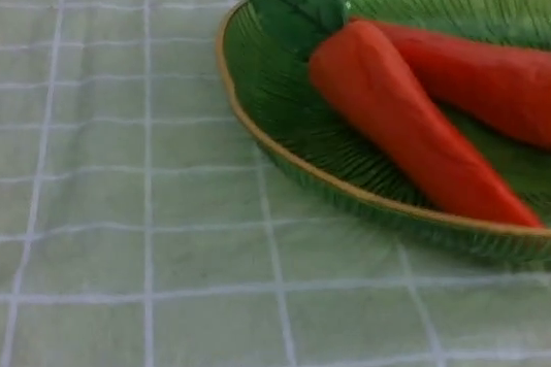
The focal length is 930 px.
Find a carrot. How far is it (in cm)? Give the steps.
Location: (360, 74)
Endpoints: (356, 130), (417, 79)
Size in pixels = sqrt((417 - 356)^2 + (130 - 79)^2) = 80 px
True size: about 3.2 cm
Depth = focal length * true size / size in pixels = 930 * 3.2 / 80 = 37.2 cm
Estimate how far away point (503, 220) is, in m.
0.341
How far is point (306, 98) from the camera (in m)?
0.438
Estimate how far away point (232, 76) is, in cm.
39.4
